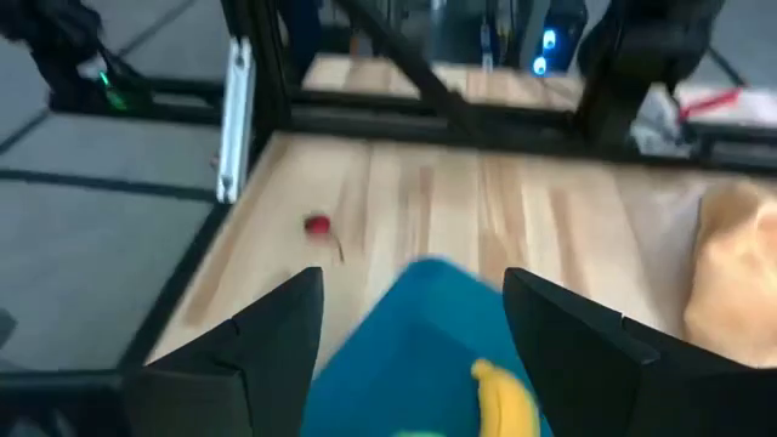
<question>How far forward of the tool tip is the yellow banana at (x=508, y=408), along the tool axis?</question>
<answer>7.8 centimetres</answer>
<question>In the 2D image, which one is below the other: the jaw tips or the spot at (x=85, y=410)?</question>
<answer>the spot at (x=85, y=410)</answer>
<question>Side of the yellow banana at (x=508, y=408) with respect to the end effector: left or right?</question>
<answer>right</answer>
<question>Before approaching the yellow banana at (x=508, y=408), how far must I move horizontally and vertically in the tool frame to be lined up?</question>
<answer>right: 6.0 centimetres and down: 12.8 centimetres</answer>
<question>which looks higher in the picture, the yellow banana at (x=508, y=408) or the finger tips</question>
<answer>the finger tips</answer>
